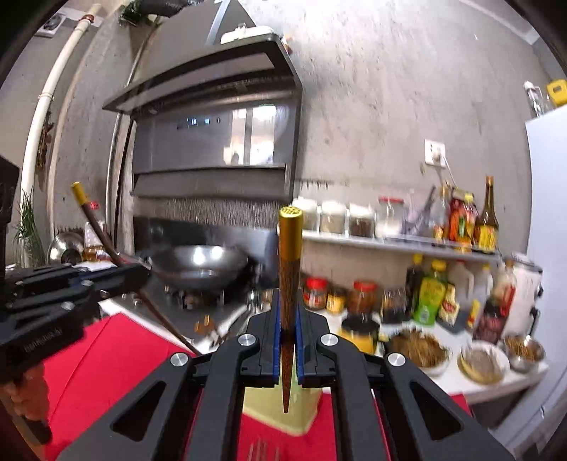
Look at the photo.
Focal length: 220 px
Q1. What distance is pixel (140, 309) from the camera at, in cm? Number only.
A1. 57.5

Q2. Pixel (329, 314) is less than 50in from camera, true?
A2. yes

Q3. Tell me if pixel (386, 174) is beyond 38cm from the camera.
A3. yes

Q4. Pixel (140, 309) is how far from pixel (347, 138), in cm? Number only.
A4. 91.3

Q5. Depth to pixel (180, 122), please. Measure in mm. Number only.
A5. 787

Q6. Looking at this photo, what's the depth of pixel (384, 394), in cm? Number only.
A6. 5.9

